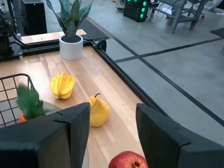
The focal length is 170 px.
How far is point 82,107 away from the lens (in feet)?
0.315

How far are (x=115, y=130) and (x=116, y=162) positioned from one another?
0.454ft

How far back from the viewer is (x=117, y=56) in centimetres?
254.7

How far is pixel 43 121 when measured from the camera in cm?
6.5

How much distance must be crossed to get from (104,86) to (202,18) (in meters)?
5.091

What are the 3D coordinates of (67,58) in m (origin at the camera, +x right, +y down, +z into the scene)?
(-0.181, -0.103, 0.675)

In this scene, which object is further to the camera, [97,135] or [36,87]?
[36,87]

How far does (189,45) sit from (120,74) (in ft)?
9.901

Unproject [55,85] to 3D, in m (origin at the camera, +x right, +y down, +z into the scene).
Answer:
(-0.166, 0.004, 0.483)

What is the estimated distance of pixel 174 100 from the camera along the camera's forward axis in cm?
196.3

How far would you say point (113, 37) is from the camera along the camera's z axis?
10.069 feet

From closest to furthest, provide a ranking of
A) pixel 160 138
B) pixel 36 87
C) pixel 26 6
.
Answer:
pixel 160 138 → pixel 36 87 → pixel 26 6

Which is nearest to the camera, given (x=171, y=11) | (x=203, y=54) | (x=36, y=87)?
(x=36, y=87)

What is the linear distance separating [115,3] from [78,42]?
4.725 metres

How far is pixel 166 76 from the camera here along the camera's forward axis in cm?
230.8

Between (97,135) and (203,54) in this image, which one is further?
(203,54)

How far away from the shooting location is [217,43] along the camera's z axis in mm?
3464

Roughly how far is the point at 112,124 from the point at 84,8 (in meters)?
0.446

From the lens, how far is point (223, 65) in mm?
2802

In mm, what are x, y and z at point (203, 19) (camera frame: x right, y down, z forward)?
(2366, -1671, 4602)

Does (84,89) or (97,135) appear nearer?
(97,135)

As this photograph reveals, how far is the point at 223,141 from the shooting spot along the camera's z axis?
160.9 centimetres

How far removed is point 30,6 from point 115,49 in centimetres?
136.2
